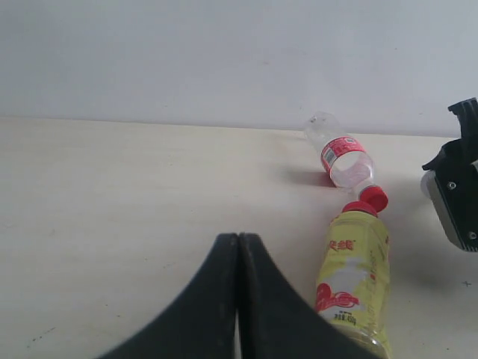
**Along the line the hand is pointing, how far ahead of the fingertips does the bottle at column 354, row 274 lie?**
Around 0.157 m forward.

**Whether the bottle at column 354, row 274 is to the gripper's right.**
Yes.

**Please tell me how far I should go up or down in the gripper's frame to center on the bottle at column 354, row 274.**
You'd move 0.125 m down.

